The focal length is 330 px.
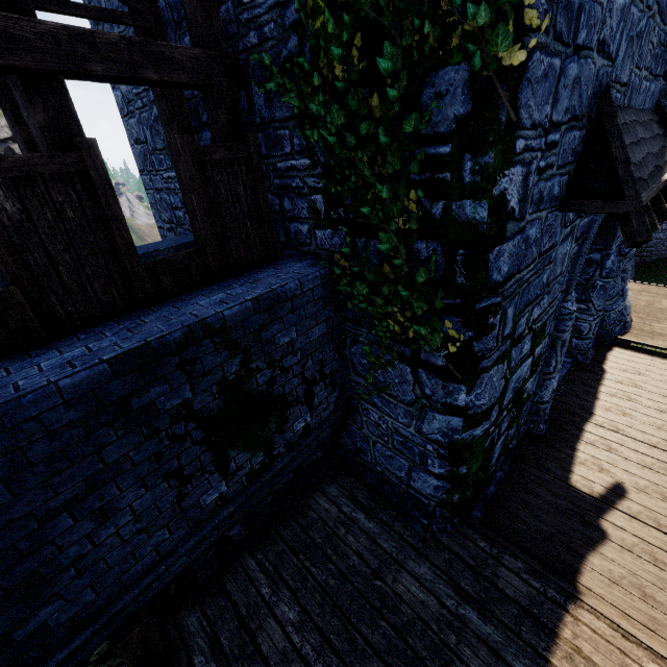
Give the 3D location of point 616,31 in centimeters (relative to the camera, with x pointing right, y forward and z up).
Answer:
(322, 379, 343)

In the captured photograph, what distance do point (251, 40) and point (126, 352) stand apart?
164 inches

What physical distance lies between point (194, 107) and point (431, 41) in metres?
4.68

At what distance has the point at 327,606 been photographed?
4.48 meters

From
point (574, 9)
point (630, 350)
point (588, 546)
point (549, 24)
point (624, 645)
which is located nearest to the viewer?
point (549, 24)

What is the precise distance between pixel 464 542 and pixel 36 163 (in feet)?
22.4

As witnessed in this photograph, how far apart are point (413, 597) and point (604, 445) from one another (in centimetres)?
484

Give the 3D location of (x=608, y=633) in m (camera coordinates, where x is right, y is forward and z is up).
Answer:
(3.28, 3.98, -3.58)

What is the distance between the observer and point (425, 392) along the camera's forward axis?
442 centimetres

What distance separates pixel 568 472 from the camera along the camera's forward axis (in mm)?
6027

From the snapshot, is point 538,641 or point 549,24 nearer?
point 549,24

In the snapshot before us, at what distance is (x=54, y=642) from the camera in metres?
3.09

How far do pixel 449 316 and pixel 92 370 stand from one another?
3472 mm

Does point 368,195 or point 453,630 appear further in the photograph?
point 453,630

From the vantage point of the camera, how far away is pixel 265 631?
4.30 metres

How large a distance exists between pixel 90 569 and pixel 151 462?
1.07 metres

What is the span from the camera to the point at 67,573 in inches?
119

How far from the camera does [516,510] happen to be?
5.51 m

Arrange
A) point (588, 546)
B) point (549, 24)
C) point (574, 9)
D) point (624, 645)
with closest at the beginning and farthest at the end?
1. point (549, 24)
2. point (574, 9)
3. point (624, 645)
4. point (588, 546)

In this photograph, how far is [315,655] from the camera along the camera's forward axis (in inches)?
160

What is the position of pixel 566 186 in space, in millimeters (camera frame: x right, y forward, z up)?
(2884, 4129, 1826)

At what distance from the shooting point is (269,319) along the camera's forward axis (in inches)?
160

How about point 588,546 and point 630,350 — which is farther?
point 630,350
